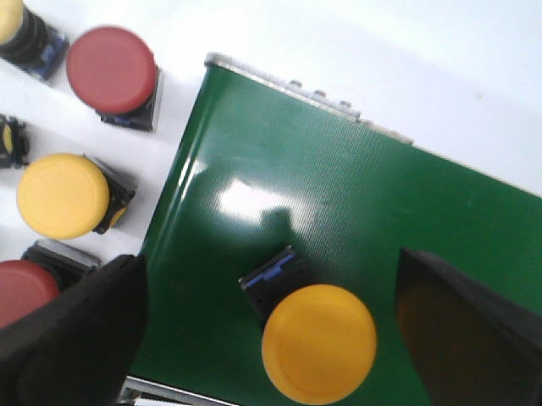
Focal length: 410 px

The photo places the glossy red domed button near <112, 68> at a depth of 187 millimetres.
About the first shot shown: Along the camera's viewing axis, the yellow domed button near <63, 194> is 185 millimetres out.
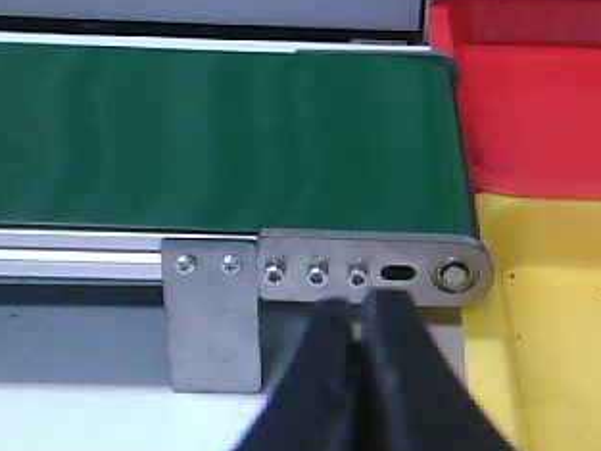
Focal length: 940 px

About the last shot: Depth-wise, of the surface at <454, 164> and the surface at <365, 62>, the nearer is the surface at <454, 164>.
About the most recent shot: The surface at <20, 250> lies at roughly 338 millimetres from the camera.
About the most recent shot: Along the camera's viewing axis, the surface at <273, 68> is 436 millimetres out.
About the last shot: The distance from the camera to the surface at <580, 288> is 404 millimetres.
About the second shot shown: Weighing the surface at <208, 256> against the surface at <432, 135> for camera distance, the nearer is the surface at <208, 256>.
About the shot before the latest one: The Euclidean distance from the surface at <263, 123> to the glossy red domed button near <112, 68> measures 73 millimetres.
